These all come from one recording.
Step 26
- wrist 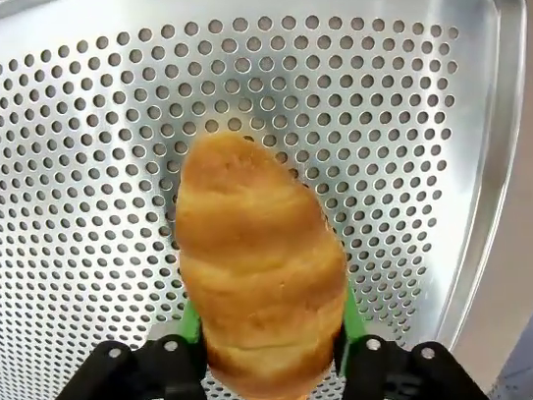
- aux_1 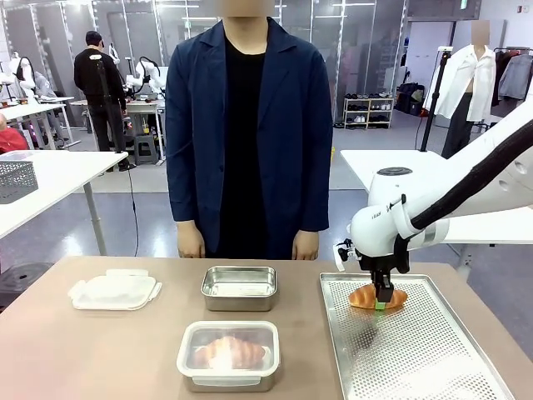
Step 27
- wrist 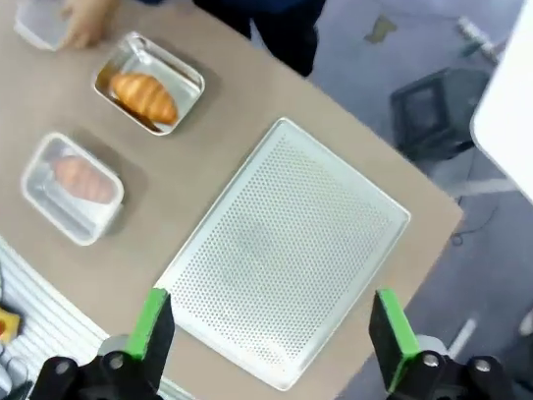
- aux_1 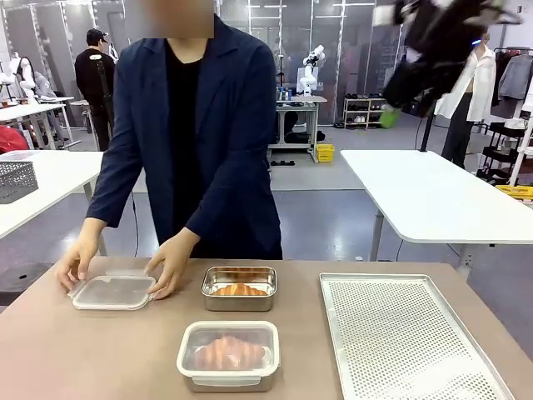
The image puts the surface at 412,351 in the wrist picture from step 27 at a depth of 93mm.
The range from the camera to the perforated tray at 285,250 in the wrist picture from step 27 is 616mm.
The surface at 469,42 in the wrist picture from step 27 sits 1622mm from the camera.
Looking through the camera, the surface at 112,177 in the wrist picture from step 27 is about 542mm away.
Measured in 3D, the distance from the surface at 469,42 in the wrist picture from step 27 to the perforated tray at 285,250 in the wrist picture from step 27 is 1777mm.
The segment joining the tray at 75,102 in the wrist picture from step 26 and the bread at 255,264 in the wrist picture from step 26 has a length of 89mm.
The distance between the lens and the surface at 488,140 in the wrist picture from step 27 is 645mm.
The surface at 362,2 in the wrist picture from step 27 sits 1593mm from the camera.
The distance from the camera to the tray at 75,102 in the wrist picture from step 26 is 116mm.
